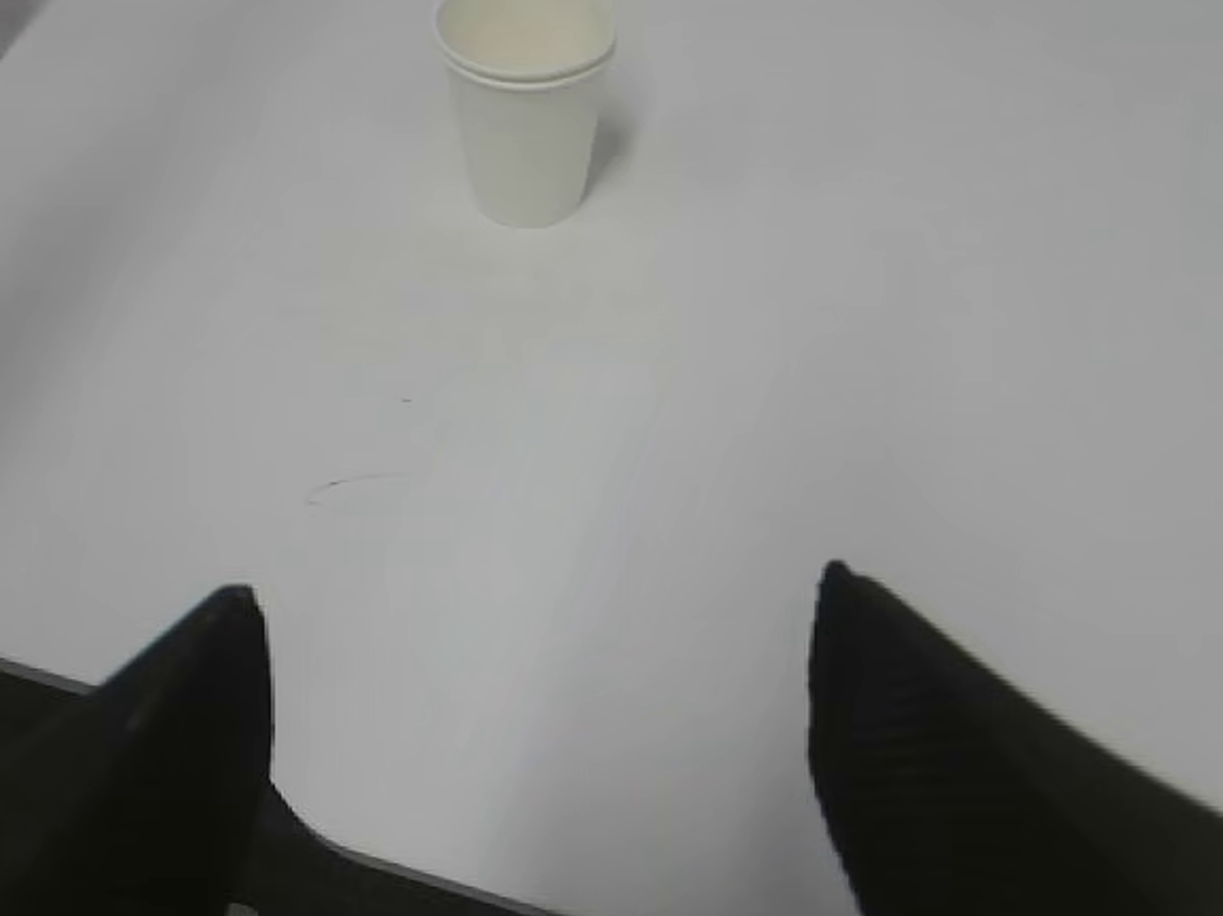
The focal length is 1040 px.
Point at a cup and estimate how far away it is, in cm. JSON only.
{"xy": [525, 94], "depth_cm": 40.7}
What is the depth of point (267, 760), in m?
0.119
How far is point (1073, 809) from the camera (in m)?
0.074
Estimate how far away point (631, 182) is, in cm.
49.4
